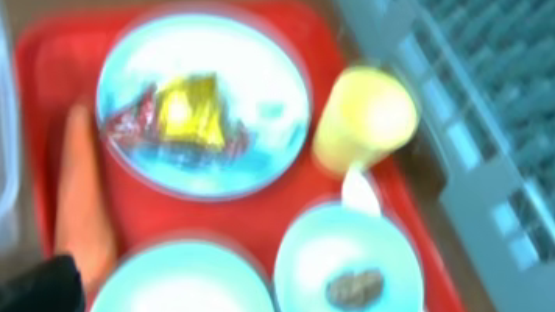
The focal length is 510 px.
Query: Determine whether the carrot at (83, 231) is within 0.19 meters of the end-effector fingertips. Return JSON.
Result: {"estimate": false}
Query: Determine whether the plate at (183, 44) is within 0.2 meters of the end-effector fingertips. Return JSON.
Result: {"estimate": false}
